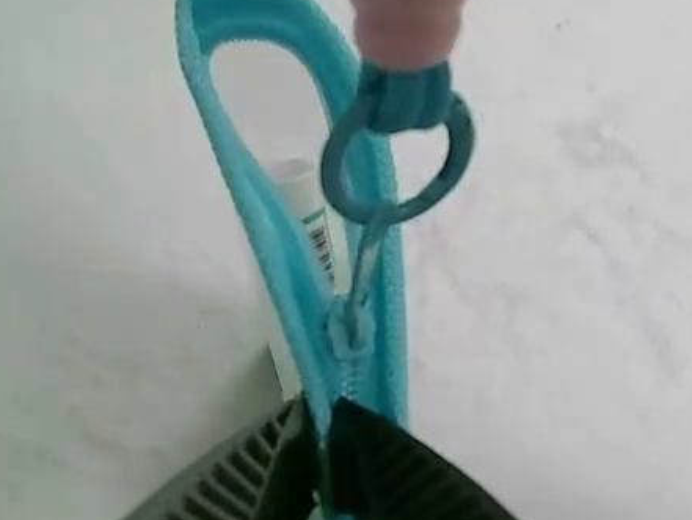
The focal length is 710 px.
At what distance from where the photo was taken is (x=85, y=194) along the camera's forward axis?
357mm

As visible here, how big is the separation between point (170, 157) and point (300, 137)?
0.219 ft

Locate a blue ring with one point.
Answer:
(399, 161)

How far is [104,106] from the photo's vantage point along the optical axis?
1.226 feet

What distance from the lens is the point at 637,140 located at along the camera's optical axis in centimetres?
34.7

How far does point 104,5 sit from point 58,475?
9.75 inches

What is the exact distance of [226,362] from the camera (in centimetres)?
32.3

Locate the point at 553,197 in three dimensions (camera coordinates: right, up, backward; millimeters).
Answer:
(100, 30, -341)

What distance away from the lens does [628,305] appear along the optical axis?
323 millimetres

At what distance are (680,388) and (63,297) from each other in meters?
0.28

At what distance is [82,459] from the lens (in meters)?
0.31

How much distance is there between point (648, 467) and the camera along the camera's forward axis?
0.30 m

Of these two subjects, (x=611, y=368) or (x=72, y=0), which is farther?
(x=72, y=0)

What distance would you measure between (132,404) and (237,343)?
5.3 cm

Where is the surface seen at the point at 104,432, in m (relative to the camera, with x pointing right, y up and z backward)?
(-0.107, -0.076, -0.316)

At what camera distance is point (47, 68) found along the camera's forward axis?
0.38m
